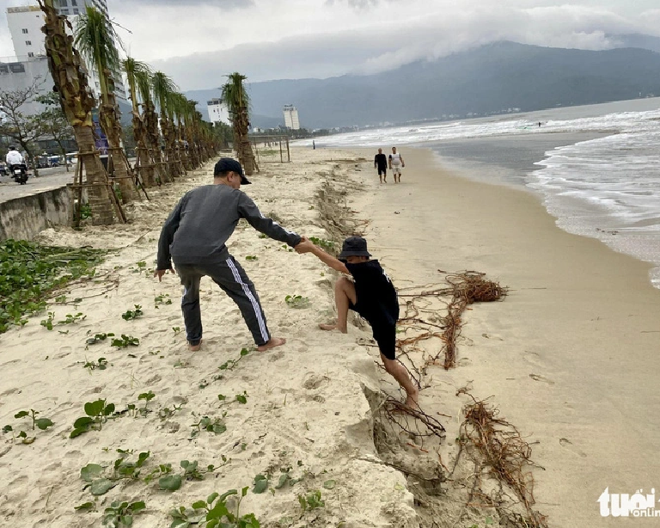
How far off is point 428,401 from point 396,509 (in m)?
1.81

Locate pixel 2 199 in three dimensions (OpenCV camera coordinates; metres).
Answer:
(-6.95, -1.36, 9.43)

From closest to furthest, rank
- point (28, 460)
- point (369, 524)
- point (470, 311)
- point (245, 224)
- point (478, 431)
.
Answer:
1. point (369, 524)
2. point (28, 460)
3. point (478, 431)
4. point (470, 311)
5. point (245, 224)

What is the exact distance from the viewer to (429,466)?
2961 millimetres

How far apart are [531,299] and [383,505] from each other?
15.3 feet

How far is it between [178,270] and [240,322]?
120 centimetres

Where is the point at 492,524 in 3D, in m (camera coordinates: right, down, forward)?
(1.01, 1.62, 2.76)

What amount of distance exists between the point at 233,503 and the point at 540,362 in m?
3.49

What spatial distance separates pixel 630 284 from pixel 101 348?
23.3 feet

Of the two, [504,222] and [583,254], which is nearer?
[583,254]

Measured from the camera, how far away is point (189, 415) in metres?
3.28

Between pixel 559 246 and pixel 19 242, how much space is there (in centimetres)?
1018

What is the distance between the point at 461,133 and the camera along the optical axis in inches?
2586

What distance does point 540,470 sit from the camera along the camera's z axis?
10.6ft

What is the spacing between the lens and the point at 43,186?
1471 centimetres

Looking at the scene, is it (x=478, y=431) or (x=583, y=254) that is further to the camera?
(x=583, y=254)

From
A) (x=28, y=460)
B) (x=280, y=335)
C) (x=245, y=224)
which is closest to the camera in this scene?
(x=28, y=460)

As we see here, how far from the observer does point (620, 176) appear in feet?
52.2

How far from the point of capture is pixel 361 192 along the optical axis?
17953 mm

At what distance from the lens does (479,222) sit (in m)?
11.2

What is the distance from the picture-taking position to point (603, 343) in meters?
4.88

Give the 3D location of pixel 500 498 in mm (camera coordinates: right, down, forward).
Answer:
(1146, 1573, 2986)
